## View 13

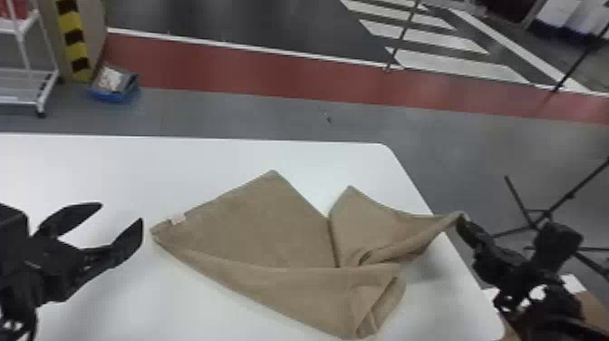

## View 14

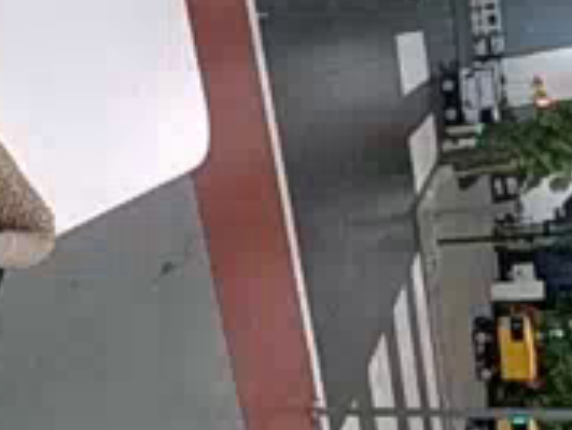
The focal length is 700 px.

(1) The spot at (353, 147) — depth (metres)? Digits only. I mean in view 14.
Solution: 4.63
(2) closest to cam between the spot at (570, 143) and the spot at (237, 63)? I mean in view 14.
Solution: spot at (237, 63)
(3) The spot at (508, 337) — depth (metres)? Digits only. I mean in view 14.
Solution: 9.21
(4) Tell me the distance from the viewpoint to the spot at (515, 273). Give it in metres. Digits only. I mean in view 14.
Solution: 13.21
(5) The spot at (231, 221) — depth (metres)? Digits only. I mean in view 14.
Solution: 2.65
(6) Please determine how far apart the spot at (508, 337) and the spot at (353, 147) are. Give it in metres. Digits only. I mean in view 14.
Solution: 5.56
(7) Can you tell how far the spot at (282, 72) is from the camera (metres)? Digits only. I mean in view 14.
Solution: 3.40
